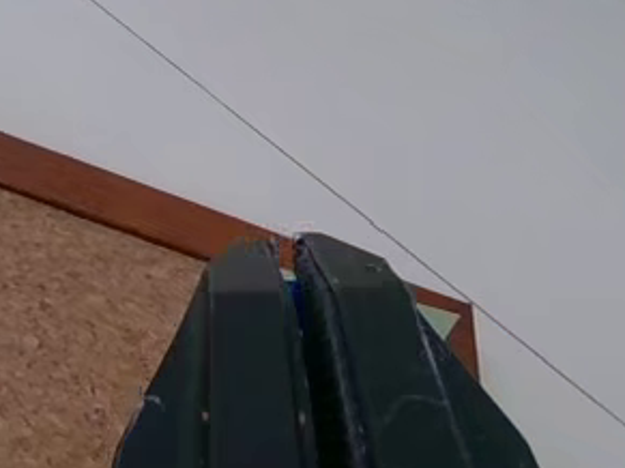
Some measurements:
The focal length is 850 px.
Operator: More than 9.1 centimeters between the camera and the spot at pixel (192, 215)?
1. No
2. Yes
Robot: 2
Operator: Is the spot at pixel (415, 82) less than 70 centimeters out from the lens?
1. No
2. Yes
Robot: 2
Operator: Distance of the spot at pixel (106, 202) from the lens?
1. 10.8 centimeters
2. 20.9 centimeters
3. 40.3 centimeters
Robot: 2
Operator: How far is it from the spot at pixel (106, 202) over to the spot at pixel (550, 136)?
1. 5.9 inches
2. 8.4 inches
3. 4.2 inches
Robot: 2
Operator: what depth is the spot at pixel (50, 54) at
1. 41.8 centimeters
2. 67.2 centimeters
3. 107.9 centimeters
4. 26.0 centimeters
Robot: 4
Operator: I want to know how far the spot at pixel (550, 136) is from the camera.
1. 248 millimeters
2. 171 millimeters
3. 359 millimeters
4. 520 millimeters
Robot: 3
